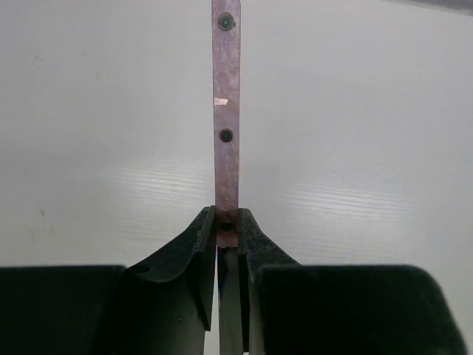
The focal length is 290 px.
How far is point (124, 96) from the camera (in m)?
0.288
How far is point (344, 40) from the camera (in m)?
0.298
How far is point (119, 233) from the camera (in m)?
0.291
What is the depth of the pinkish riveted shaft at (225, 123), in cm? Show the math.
Real size ≈ 1.1 cm
Endpoints: (214, 123), (239, 123)
Apparent size = 239 - 214 = 25 px
Depth = focal length * real size / apparent size = 290 * 1.1 / 25 = 12.8 cm
